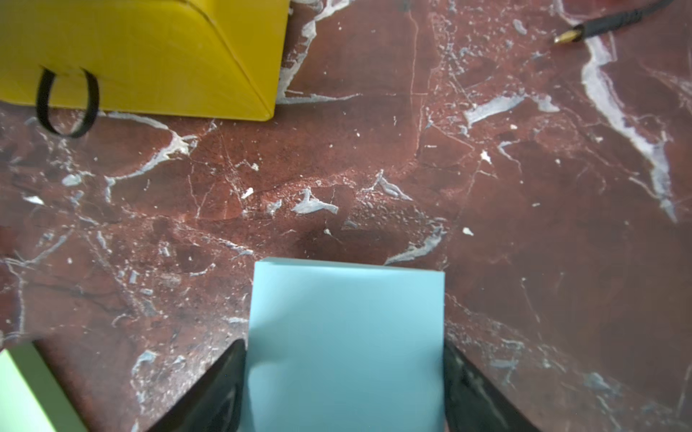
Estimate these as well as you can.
Prompt: What move in the gripper's own frame would carry the fingertips to the blue sticky note (mm)? Use a full sentence.
Response: For the tool tip to get to the blue sticky note, move it 2 millimetres to the right, 12 millimetres up and 3 millimetres back.

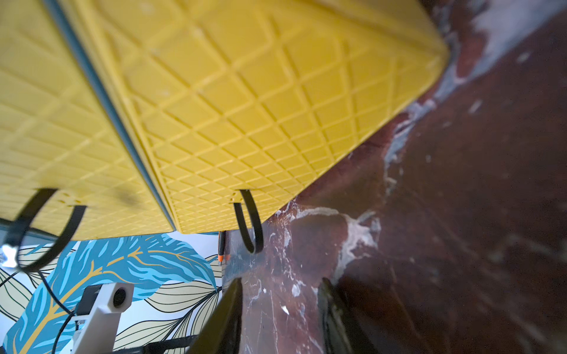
Prompt: What move in the gripper's own frame would carry the fingertips to the yellow drawer at (62, 148) (mm)? Use a full sentence.
Response: For the tool tip to get to the yellow drawer at (62, 148), move it 61 millimetres to the left, 69 millimetres up and 11 millimetres back.

